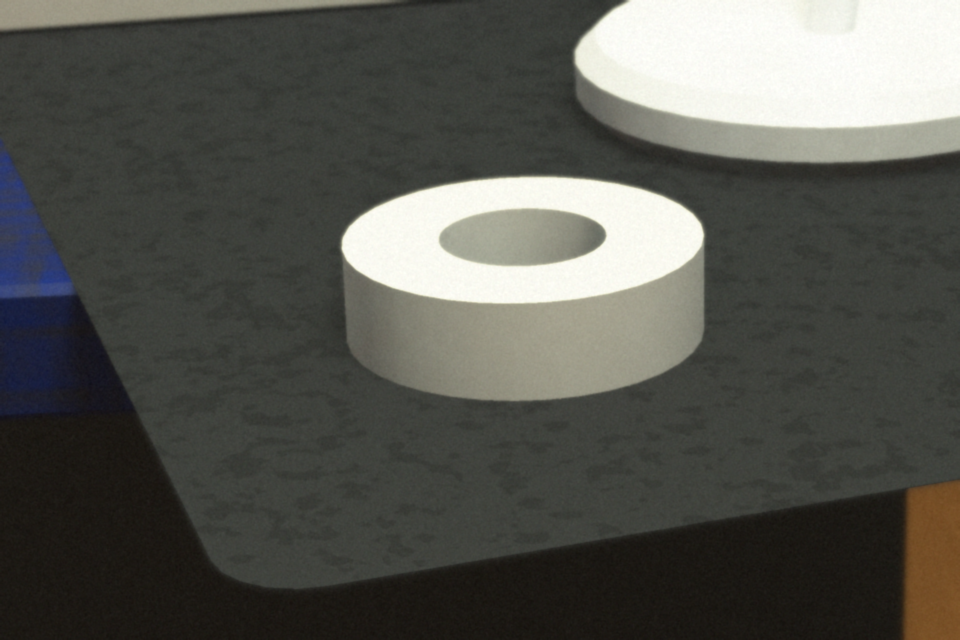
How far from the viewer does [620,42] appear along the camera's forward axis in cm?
66.3

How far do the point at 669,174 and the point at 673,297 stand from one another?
11.0 cm

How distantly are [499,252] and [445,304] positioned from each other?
0.05m

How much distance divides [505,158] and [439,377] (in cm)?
13.4

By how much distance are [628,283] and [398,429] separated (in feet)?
0.16

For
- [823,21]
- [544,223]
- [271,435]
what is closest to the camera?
[271,435]

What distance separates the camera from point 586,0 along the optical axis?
764 millimetres

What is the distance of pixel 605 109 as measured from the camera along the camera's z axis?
0.65 metres

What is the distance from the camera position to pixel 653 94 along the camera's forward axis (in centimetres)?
63.4

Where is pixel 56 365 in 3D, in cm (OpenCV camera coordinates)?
(-8.7, 0.9, 58.6)

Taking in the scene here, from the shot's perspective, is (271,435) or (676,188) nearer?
(271,435)

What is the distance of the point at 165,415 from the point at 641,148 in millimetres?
169

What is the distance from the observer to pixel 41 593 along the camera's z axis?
1.51m

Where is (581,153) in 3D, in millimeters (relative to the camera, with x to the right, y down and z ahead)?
(23, -38, 645)

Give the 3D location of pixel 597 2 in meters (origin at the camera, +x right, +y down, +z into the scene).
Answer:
(0.031, -0.085, 0.761)

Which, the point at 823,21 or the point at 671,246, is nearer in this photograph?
the point at 671,246

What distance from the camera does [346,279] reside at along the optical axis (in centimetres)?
53.7

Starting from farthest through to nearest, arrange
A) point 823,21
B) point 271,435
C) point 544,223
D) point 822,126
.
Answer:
point 823,21 → point 822,126 → point 544,223 → point 271,435

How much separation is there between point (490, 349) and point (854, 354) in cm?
7.0

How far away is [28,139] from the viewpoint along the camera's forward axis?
669mm

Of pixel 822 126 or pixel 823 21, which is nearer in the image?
pixel 822 126

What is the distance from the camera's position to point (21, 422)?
1.48 meters

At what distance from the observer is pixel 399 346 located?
0.52 m
